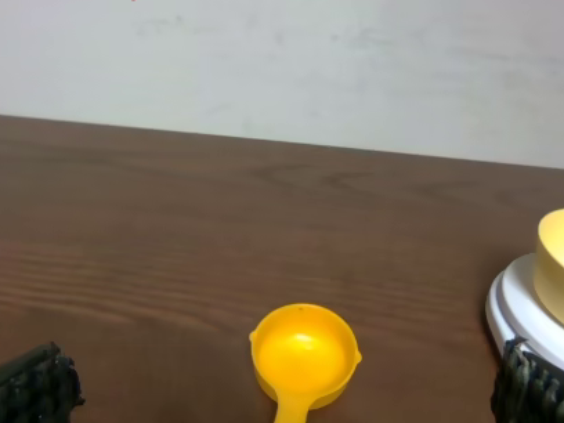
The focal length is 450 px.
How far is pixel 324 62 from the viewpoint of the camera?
561 mm

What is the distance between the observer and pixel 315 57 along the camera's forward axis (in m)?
0.558

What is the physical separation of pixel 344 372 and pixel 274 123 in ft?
1.315

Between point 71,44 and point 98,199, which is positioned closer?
point 98,199

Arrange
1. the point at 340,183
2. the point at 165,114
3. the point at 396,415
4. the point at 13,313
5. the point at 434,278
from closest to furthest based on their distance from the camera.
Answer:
1. the point at 396,415
2. the point at 13,313
3. the point at 434,278
4. the point at 340,183
5. the point at 165,114

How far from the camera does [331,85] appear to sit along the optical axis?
1.883ft

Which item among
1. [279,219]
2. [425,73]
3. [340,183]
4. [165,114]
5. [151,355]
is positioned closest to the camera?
[151,355]

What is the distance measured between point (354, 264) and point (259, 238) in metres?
0.090

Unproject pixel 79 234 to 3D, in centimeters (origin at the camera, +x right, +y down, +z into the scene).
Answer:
(-17.8, 2.0, 39.7)

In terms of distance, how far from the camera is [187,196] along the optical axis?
0.467 metres

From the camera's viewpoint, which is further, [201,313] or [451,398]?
[201,313]

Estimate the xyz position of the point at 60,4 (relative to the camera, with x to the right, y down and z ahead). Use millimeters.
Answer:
(-265, -247, 541)

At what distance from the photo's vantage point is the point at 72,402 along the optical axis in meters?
0.099

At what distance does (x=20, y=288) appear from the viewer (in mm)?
334

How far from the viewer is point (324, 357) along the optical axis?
28.9 cm

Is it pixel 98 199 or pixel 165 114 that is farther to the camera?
pixel 165 114

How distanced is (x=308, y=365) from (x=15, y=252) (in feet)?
0.849

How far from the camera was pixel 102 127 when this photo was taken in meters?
0.603

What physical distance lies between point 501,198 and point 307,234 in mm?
251

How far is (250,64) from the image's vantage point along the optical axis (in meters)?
0.565

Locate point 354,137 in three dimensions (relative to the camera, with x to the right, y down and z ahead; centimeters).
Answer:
(9.8, -10.0, 60.9)

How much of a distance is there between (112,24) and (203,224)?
30.1 cm

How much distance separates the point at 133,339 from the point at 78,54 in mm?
420
